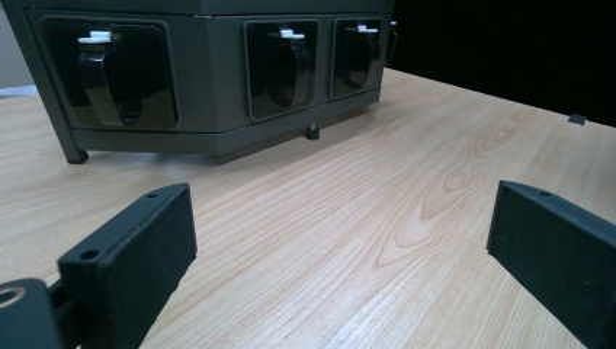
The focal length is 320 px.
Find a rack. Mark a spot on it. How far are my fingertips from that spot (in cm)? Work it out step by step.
Where the fingertips would meet: pixel (335, 196), depth ≈ 11.4 cm
Rack: pixel (211, 71), depth ≈ 25.6 cm
Ahead = object depth - fingertip depth = 25.6 - 11.4 = 14.2 cm
Right of the fingertips ≈ -8.8 cm
Down from the fingertips ≈ -9.1 cm
Straight-line distance = √(ahead² + right² + down²) = √(14.2² + (-8.8)² + (-9.1)²) = 19.0 cm
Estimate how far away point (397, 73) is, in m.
0.78
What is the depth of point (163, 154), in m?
0.32
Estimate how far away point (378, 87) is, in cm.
44.2
